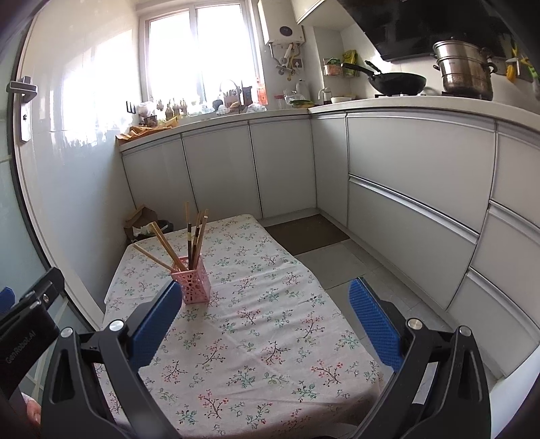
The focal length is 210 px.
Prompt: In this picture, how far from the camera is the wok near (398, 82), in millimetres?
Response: 645 millimetres

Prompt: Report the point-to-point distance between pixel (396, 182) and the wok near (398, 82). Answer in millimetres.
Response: 504 millimetres

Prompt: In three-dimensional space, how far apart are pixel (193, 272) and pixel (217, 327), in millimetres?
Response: 133 millimetres

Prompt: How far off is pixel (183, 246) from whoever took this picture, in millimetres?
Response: 728 millimetres

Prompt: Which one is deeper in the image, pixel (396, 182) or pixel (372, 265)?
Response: pixel (372, 265)

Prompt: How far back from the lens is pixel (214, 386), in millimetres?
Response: 270 millimetres

